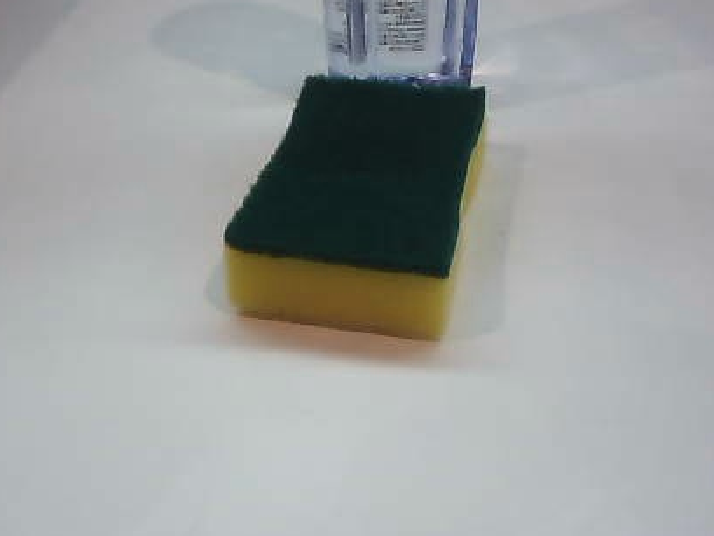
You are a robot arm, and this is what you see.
Compare the depth of pixel (542, 156) and pixel (707, 510). Which is farther?

Pixel (542, 156) lies farther out.

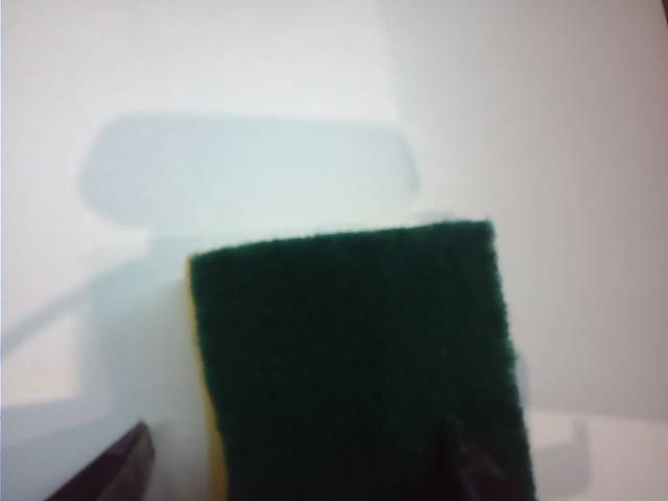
Compare the depth of pixel (238, 223) and pixel (435, 135). Which is farther?

Pixel (435, 135) lies farther out.

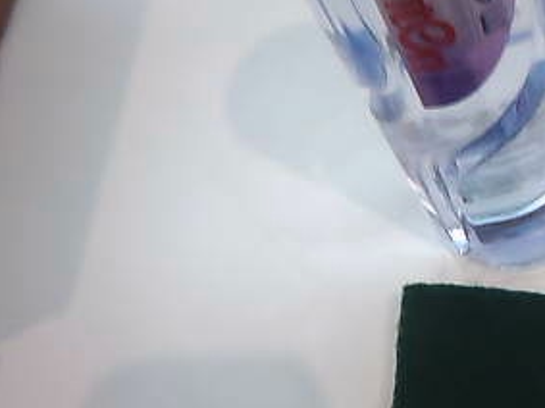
Compare the depth of pixel (216, 24) and pixel (285, 208). Which is farther?

Pixel (216, 24) lies farther out.

